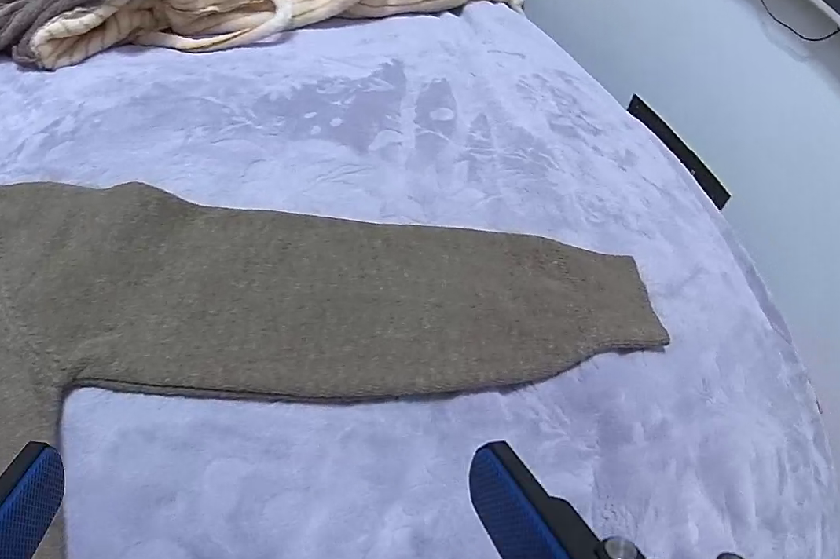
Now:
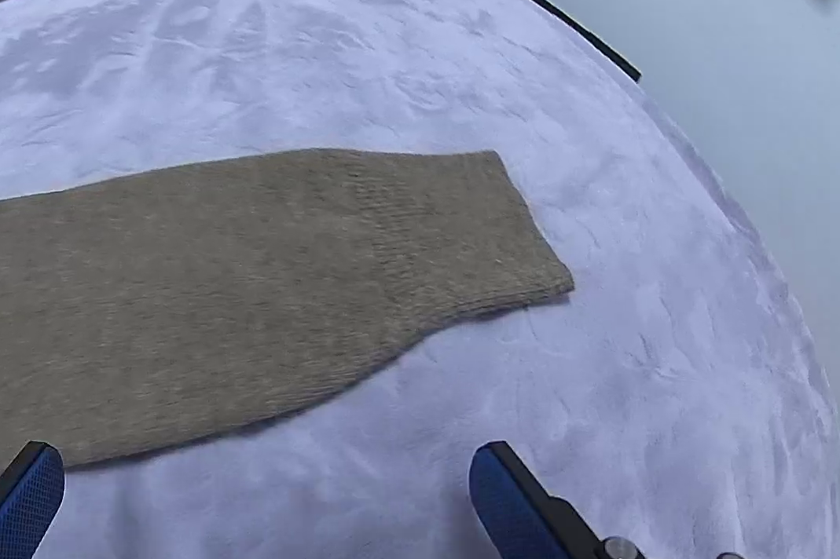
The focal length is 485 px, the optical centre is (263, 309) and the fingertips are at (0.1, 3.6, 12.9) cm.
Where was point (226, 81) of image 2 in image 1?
[475, 174]
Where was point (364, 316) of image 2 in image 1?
[568, 336]
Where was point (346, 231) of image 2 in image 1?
[557, 289]
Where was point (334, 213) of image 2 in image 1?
[549, 278]
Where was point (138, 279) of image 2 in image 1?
[442, 292]
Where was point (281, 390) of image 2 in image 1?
[529, 368]
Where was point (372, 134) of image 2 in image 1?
[566, 233]
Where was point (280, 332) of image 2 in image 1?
[527, 338]
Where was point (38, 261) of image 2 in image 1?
[368, 266]
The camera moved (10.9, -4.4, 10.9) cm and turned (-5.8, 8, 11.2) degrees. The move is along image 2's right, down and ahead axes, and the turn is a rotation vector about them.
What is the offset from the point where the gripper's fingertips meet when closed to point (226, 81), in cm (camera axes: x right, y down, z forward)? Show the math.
Match in image 1: (475, 174)
Lens distortion: too large to triangulate
Depth ≈ 23.4 cm
Right of the camera ≈ -1.9 cm
Down from the camera ≈ -12.0 cm
From the fingertips = (right, down, depth) − fingertips = (-1.9, -12.0, 23.4) − (0.1, 3.6, 12.9) = (-2.0, -15.6, 10.5) cm
Would the fingertips close on that exact spot? no
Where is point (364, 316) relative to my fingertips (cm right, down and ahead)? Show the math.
Match in image 1: (568, 336)
Lens distortion: too large to triangulate
Depth ≈ 16.3 cm
Right of the camera = (x − centre x) × depth / focal length = (364 − 263) × 16.3 / 485 = 3.4 cm
Down from the camera = (y − centre y) × depth / focal length = (316 − 309) × 16.3 / 485 = 0.2 cm
From the fingertips = (right, down, depth) − fingertips = (3.4, 0.2, 16.3) − (0.1, 3.6, 12.9) = (3.3, -3.4, 3.4) cm
Would the fingertips close on that exact spot? no
